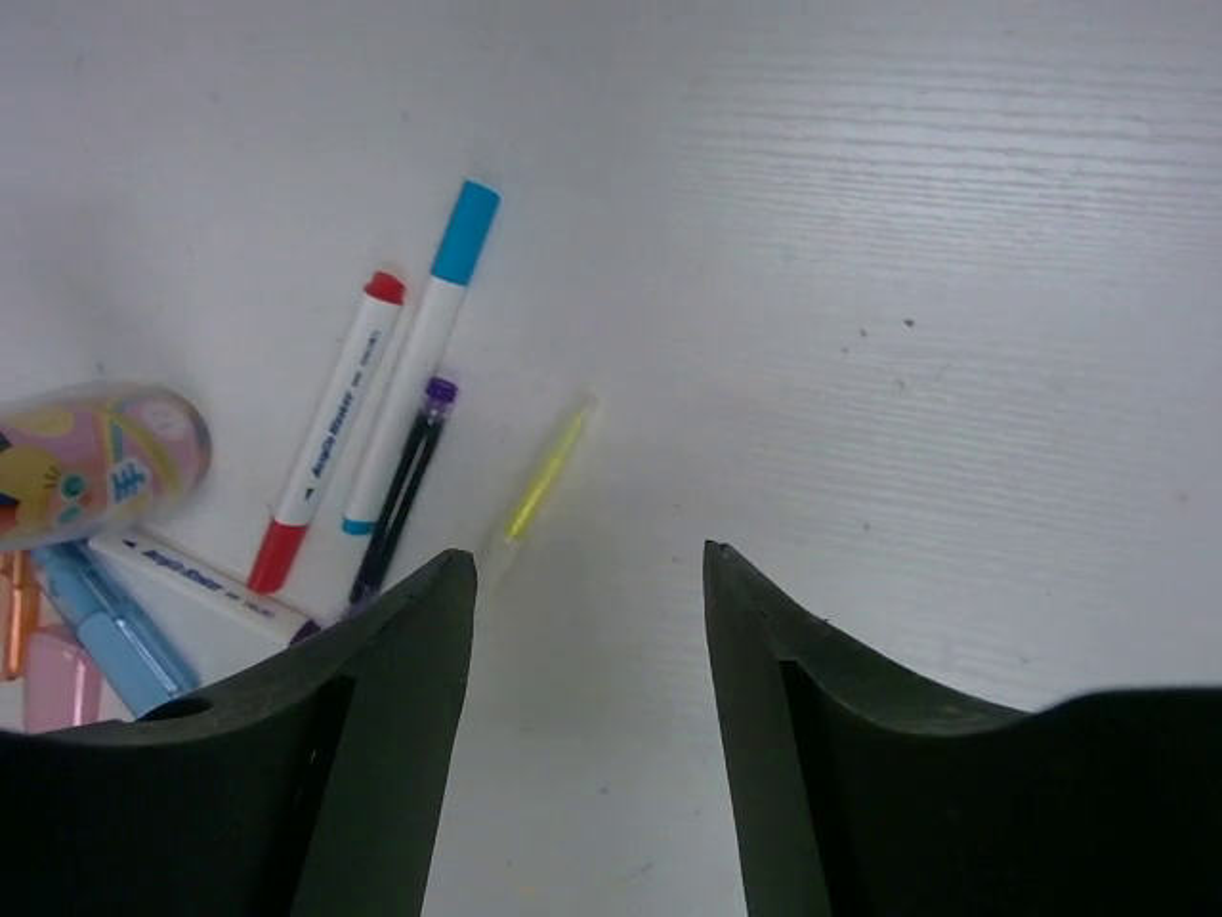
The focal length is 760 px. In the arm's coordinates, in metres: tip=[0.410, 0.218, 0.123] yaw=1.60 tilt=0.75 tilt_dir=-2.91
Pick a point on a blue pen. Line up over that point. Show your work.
Blue pen: pixel (134, 654)
Spot straight below the gripper: (655, 483)
Error right in the image ≈ -0.194 m
Error up in the image ≈ -0.066 m
Image right, in the arm's axes = (cos(yaw), sin(yaw)) = (cos(1.60), sin(1.60)) = (-0.029, 1.000)
Image up, in the arm's axes = (-sin(yaw), cos(yaw)) = (-1.000, -0.029)
Move = error right * image right + error up * image up = -0.194 * (-0.029, 1.000) + (-0.066) * (-1.000, -0.029) = (0.072, -0.192) m
Goal = tip + move = (0.410, 0.218) + (0.072, -0.192) = (0.482, 0.026) m
Length of the move = sqrt(0.072^2 + (-0.192)^2) = 0.205 m
Lined up before the move (within 0.02 m)? 0.205 >= 0.02, so no
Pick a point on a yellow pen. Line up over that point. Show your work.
Yellow pen: pixel (503, 545)
Spot straight below the gripper: (655, 483)
Error right in the image ≈ -0.052 m
Error up in the image ≈ -0.023 m
Image right, in the arm's axes = (cos(yaw), sin(yaw)) = (cos(1.60), sin(1.60)) = (-0.029, 1.000)
Image up, in the arm's axes = (-sin(yaw), cos(yaw)) = (-1.000, -0.029)
Move = error right * image right + error up * image up = -0.052 * (-0.029, 1.000) + (-0.023) * (-1.000, -0.029) = (0.025, -0.051) m
Goal = tip + move = (0.410, 0.218) + (0.025, -0.051) = (0.435, 0.167) m
Length of the move = sqrt(0.025^2 + (-0.051)^2) = 0.057 m
Lined up before the move (within 0.02 m)? 0.057 >= 0.02, so no
